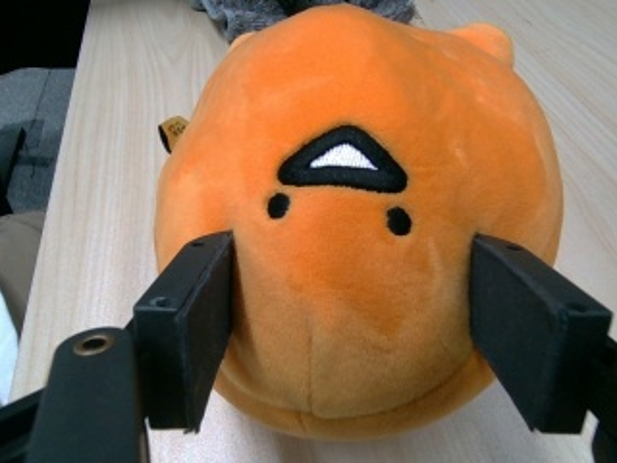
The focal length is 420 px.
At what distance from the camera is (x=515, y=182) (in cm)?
9.1

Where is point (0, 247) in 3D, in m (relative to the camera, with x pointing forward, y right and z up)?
(0.288, -0.213, -0.011)

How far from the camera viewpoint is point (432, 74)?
88mm

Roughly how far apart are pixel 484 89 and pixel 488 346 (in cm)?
5.6

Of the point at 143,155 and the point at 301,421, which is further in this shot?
the point at 143,155

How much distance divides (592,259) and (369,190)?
0.16 m

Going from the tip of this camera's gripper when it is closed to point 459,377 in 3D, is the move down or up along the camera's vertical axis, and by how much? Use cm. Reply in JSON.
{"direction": "down", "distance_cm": 2.5}

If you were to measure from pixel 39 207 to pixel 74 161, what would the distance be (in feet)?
3.53

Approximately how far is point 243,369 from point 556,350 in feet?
0.19

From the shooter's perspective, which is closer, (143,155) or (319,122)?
(319,122)

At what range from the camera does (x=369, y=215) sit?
0.08m

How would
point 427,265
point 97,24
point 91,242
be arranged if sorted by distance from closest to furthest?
1. point 427,265
2. point 91,242
3. point 97,24

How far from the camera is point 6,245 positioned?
289 mm

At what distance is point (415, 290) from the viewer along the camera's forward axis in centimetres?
8.4

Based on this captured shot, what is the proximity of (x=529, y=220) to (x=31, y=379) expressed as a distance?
175 millimetres

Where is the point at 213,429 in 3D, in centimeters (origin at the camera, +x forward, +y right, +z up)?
(14.5, -3.3, -6.9)

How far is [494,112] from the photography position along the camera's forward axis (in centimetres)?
9.1

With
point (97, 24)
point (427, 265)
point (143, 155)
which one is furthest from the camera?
point (97, 24)

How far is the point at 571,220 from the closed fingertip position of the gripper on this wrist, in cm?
15.0

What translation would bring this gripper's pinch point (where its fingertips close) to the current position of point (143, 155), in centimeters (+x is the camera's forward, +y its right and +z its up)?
(12.3, -10.2, 4.9)

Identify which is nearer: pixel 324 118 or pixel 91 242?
pixel 324 118

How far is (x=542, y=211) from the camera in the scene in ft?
0.31

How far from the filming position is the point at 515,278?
0.243 ft

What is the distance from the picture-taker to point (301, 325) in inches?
3.27

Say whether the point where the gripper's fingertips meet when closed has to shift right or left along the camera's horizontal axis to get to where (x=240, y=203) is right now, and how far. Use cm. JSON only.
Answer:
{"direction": "left", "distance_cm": 2.3}

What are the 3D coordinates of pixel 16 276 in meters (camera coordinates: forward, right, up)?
(0.274, -0.193, -0.030)

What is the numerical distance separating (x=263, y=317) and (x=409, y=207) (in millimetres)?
37
